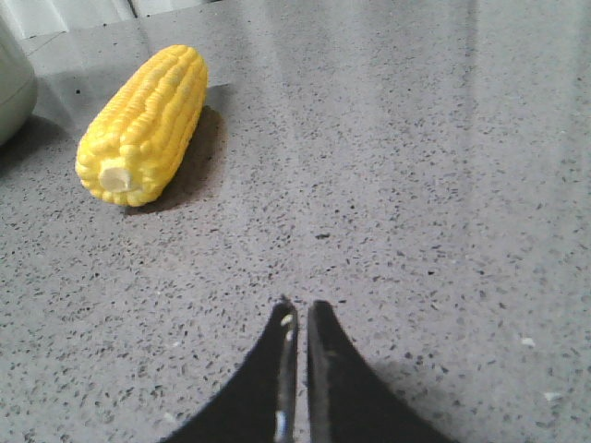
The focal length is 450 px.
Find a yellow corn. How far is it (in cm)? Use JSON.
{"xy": [132, 148], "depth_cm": 21.7}
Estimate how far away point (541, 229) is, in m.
0.177
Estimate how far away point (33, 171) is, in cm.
31.3
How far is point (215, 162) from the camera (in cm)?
27.0
